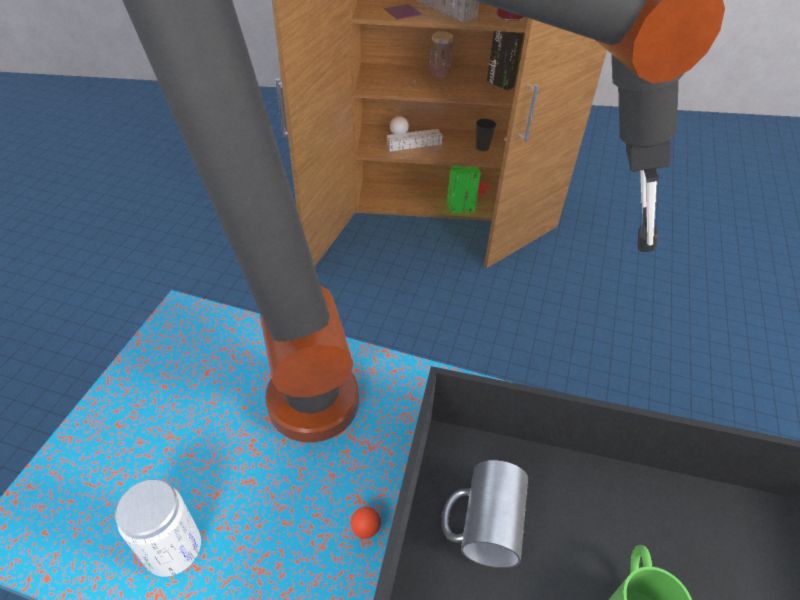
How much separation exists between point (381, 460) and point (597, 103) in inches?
97.72

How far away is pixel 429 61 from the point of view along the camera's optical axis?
6.656ft

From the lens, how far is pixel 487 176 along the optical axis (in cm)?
234.6

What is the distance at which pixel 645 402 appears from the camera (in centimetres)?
169.6

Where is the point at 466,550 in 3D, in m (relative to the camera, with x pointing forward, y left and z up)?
(0.756, -0.083, -0.314)

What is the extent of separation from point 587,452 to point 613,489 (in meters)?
0.06

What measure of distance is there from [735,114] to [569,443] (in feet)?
8.52

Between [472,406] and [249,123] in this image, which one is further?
[472,406]

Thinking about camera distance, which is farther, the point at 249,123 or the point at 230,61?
the point at 249,123

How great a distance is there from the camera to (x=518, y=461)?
86.4cm

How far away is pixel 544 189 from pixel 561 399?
4.307ft

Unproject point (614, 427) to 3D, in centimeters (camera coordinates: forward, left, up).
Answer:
(81.8, -29.1, -17.3)

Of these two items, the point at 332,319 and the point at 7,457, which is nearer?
the point at 332,319

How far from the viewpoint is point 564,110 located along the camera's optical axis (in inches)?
70.23

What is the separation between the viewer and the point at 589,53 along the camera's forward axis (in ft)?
5.56

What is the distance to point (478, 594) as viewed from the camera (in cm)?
73.9

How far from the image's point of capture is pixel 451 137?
2.17 m
